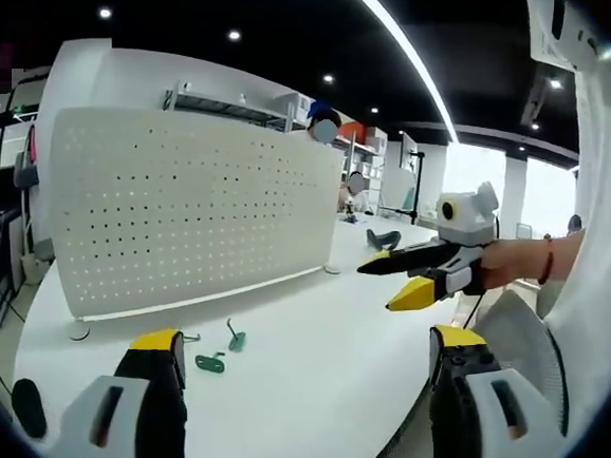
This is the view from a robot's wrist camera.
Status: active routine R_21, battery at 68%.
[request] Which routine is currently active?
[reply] The active routine is R_21.
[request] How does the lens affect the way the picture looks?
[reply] It's a wide-angle view that makes straight edges look curved, especially near the sides.
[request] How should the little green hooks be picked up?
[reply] Pinch one gently by its green part with the fingertips, taking care not to bend the thin end.
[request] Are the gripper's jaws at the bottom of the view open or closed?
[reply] They are open, with a wide gap between the two yellow-tipped fingers.
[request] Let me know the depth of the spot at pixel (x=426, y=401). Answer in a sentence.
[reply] The distance from the camera to the spot at pixel (x=426, y=401) is 8.4 in.
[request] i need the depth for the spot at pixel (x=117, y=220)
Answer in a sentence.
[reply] Relative to the camera, the spot at pixel (x=117, y=220) sits at a depth of 10.7 in.
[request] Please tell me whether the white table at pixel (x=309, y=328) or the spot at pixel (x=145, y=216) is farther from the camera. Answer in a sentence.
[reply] Of the pair the white table at pixel (x=309, y=328) and the spot at pixel (x=145, y=216), the one farther out is the white table at pixel (x=309, y=328).
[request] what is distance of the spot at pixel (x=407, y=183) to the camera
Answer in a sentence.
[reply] The spot at pixel (x=407, y=183) has a depth from the camera of 187.9 in.
